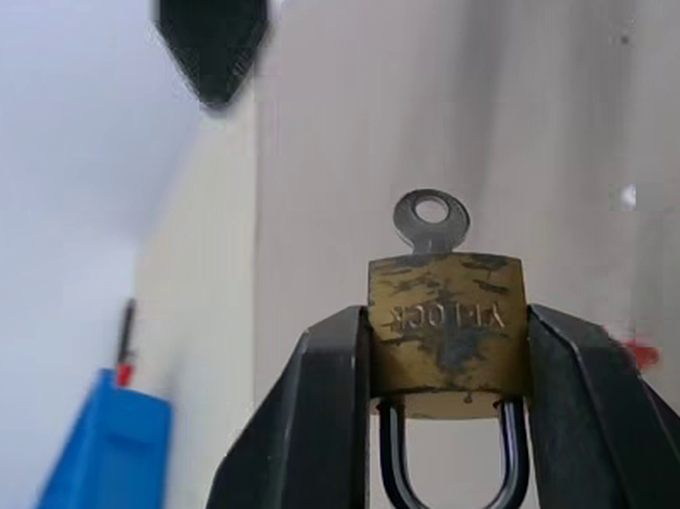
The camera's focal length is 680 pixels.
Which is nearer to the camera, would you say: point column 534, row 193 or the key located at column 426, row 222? key located at column 426, row 222
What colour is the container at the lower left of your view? Bright blue
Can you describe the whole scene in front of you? A worn brass padlock with a key in it is held between two black gripper fingers, with its shackle pointing towards the bottom of the view. Behind it is a pale, greyish surface, with a blue container at the lower left and a blurry dark pointed shape at the top. A small red object is partly visible at the right.
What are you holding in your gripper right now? A brass padlock
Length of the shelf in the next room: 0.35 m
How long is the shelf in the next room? The shelf in the next room is 0.35 m long.
